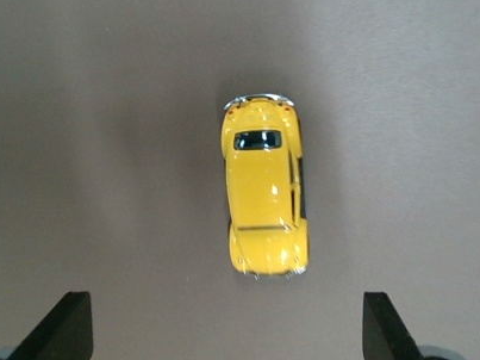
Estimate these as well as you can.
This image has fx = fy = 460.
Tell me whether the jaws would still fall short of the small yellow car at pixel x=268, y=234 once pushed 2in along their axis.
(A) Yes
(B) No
A
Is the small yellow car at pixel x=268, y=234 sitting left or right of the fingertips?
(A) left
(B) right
B
